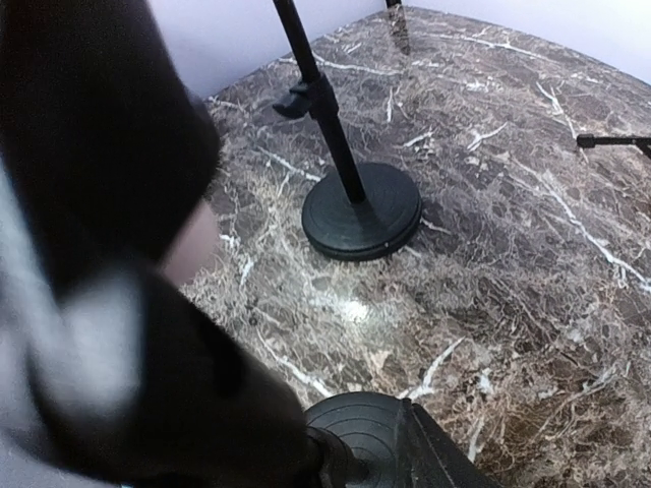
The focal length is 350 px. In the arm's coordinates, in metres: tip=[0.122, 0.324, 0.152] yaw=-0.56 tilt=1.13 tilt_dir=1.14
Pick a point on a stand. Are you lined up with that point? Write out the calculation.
Stand: pixel (362, 210)
Going straight down, the gripper lands at: (374, 451)
Gap right in the image: about 0.008 m, after correcting for the viewing angle (in raw pixels, the point is left of the landing spot)
Gap up in the image: about 0.196 m
Image right, in the arm's axes = (cos(yaw), sin(yaw)) = (cos(-0.56), sin(-0.56)) = (0.847, -0.531)
Image up, in the arm's axes = (-sin(yaw), cos(yaw)) = (0.531, 0.847)
Move = gap right * image right + gap up * image up = 0.008 * (0.847, -0.531) + 0.196 * (0.531, 0.847) = (0.111, 0.162) m
New position = tip + move = (0.122, 0.324) + (0.111, 0.162) = (0.233, 0.486) m
Length of the move = sqrt(0.111^2 + 0.162^2) = 0.196 m
Lined up (within 0.02 m)? 0.196 >= 0.02, so no
